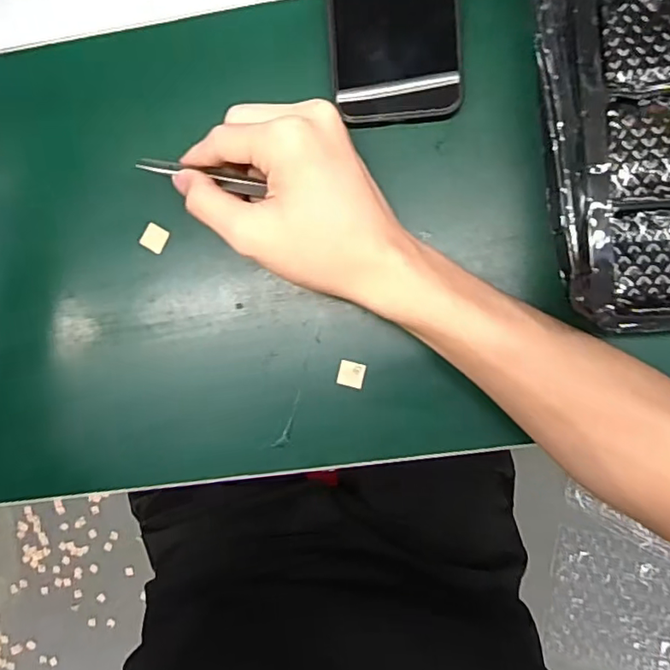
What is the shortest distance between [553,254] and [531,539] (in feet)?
2.769

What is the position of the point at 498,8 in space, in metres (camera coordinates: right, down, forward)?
(0.100, -0.200, 0.345)

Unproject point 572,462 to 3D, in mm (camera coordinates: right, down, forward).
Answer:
(131, 70, 310)

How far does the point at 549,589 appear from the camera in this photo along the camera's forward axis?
1.034 metres

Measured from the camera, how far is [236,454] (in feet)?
1.197

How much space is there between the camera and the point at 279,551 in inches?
21.44

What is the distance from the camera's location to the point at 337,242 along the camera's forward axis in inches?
11.65

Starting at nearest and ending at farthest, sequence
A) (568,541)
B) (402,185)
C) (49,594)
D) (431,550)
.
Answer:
(402,185) < (431,550) < (568,541) < (49,594)

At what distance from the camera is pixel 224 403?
36.5 centimetres

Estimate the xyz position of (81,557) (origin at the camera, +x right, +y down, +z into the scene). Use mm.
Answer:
(-524, 460, 1164)

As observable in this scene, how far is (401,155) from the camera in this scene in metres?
0.354

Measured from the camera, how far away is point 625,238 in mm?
281

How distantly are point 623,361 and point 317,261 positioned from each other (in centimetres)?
17.4

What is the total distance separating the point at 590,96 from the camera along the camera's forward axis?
275 mm

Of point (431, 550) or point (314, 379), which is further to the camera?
point (431, 550)

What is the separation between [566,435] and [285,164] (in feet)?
0.669

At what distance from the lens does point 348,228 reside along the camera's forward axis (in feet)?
0.963

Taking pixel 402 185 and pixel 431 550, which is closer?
pixel 402 185

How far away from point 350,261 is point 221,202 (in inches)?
3.05

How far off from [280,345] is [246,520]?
272 millimetres

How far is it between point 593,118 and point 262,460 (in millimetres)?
270

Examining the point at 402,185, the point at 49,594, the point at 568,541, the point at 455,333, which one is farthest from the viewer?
the point at 49,594

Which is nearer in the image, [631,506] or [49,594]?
[631,506]
